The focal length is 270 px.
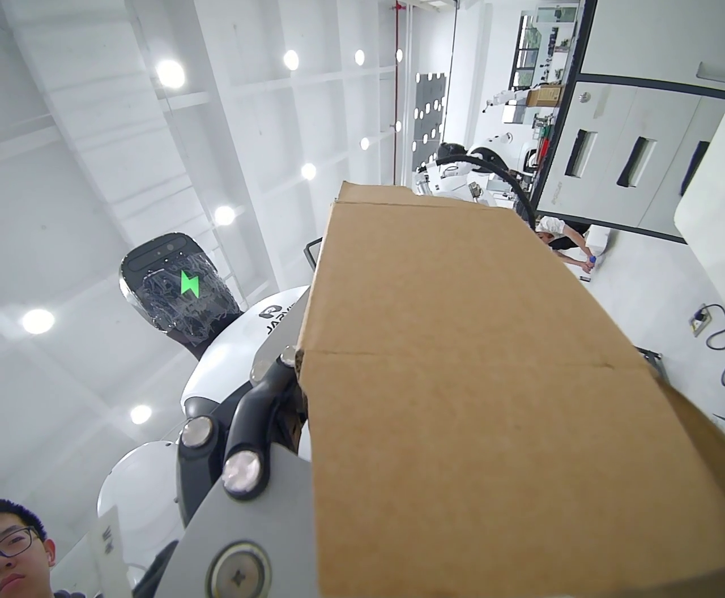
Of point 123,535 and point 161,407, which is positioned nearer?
point 123,535

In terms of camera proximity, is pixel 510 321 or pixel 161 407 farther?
pixel 161 407

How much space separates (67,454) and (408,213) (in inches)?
195.87

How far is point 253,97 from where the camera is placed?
381.9cm

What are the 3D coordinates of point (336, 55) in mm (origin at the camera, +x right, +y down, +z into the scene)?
(-285, -4204, 4704)

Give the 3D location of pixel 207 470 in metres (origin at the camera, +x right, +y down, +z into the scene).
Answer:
(-0.034, 0.043, 0.063)

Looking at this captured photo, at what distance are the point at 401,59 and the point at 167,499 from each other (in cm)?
794.7

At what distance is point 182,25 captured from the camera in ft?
10.206

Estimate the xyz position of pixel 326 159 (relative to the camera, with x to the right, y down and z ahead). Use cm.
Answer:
(-48.5, -240.1, 501.2)

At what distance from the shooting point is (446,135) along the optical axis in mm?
6310

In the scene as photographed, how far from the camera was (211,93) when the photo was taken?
11.439 ft

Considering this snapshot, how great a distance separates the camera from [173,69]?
3201 millimetres

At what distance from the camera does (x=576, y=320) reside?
0.073m

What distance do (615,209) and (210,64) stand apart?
14.627ft

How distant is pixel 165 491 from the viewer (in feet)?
0.962

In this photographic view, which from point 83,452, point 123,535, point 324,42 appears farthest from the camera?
point 324,42

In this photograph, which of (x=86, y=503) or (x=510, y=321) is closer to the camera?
(x=510, y=321)

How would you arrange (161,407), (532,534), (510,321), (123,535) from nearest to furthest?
(532,534)
(510,321)
(123,535)
(161,407)

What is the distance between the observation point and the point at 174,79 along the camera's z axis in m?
3.241

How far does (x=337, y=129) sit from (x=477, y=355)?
586.9cm

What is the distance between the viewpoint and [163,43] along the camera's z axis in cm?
304.8

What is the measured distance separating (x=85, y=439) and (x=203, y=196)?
3.461m

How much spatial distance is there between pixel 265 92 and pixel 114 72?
6.142 ft
